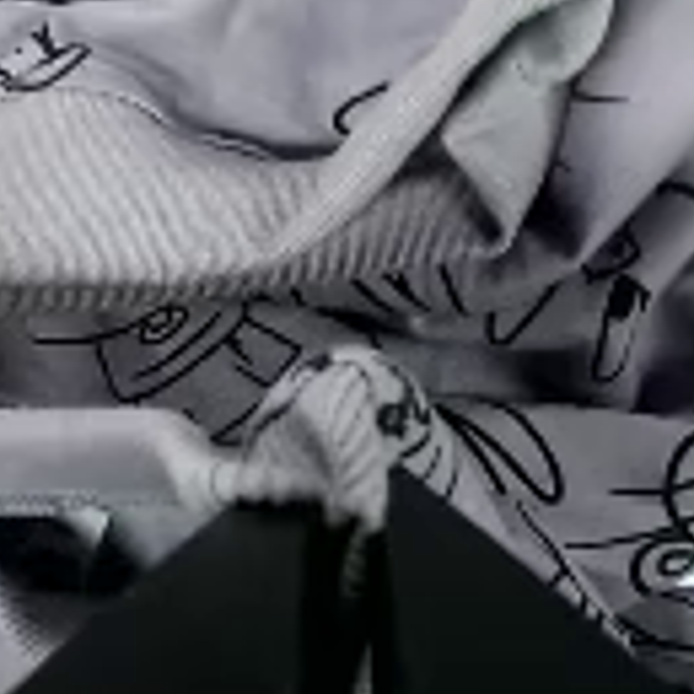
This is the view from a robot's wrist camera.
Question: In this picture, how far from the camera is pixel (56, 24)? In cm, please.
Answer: 31.1 centimeters

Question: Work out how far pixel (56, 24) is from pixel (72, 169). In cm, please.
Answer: 4.0 centimeters

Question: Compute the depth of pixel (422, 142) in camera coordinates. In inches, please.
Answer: 11.9 inches

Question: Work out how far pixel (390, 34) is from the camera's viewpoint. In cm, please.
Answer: 32.4 centimeters

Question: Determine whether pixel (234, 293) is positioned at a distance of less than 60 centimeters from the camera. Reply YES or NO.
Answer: YES

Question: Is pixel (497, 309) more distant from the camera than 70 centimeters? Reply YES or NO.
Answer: NO

